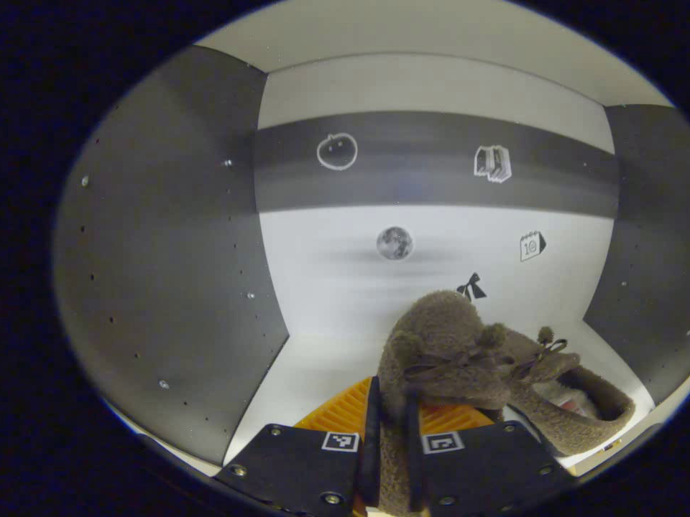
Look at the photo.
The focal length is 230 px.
Q1. Depth to pixel 226,385, please. I need it in centimeters. Digits only.
A1. 17.5

Q2. Tell me if pixel 235,202 is nearer to the camera than 50 cm. Return a boolean.
A2. True

Q3. Which is farther out, pixel 359,346 or pixel 456,233?
A3. pixel 359,346

Q4. For this image, determine the depth of pixel 491,283. I need it in centimeters. Digits only.
A4. 25.1

